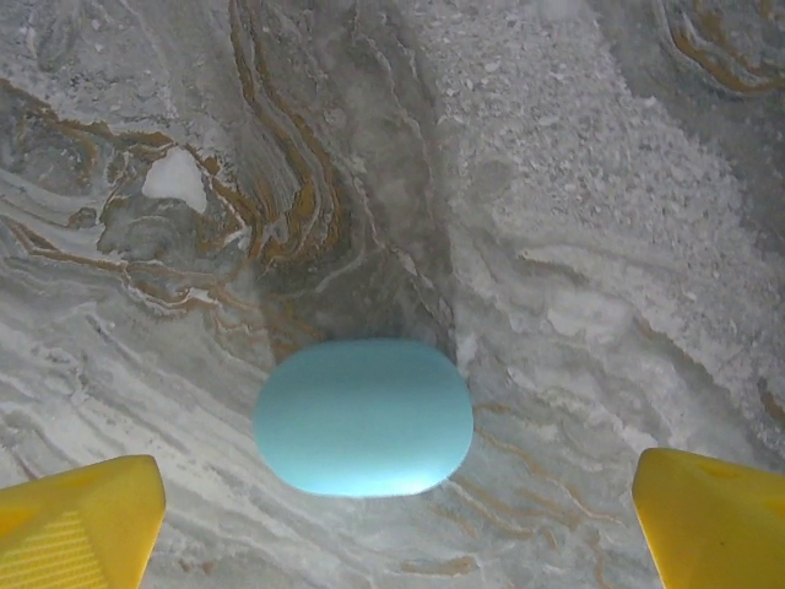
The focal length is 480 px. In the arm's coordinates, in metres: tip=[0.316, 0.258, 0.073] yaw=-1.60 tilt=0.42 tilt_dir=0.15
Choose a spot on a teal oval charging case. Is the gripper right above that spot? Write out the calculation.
Teal oval charging case: at (364, 419)
Spot straight below the gripper: (408, 426)
Gap right in the picture ≈ -0.011 m
Gap up in the picture ≈ 0.002 m
Picture right, in the arm's axes = (cos(yaw), sin(yaw)) = (cos(-1.60), sin(-1.60)) = (-0.029, -1.000)
Picture up, in the arm's axes = (-sin(yaw), cos(yaw)) = (1.000, -0.029)
Move = gap right * picture right + gap up * picture up = -0.011 * (-0.029, -1.000) + 0.002 * (1.000, -0.029) = (0.002, 0.011) m
Goal = tip + move = (0.316, 0.258) + (0.002, 0.011) = (0.318, 0.269) m
Length of the move = sqrt(0.002^2 + 0.011^2) = 0.011 m
Lined up (within 0.02 m)? 0.011 < 0.02, so yes
